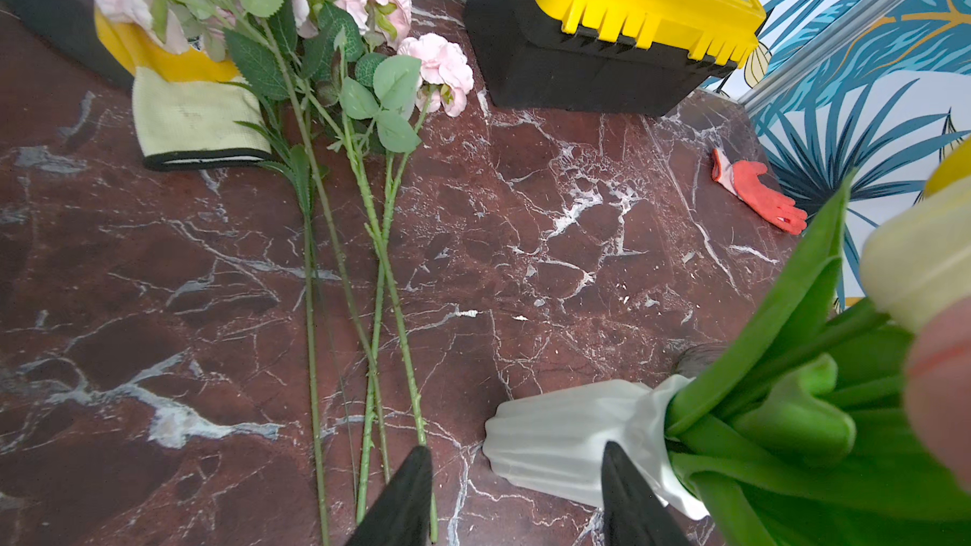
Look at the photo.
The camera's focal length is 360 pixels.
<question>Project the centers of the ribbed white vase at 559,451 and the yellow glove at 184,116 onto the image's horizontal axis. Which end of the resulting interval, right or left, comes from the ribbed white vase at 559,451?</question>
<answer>right</answer>
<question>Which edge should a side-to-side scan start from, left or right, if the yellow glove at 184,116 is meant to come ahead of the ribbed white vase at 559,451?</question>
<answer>left</answer>
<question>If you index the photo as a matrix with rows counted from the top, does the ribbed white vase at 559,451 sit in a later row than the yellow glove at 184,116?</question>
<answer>yes</answer>
